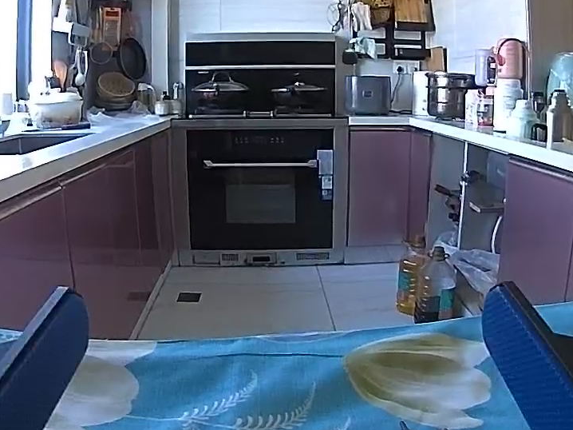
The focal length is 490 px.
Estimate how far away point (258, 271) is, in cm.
250.7
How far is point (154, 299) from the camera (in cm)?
207.4
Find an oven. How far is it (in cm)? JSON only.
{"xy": [259, 187], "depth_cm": 250.8}
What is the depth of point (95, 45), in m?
2.623
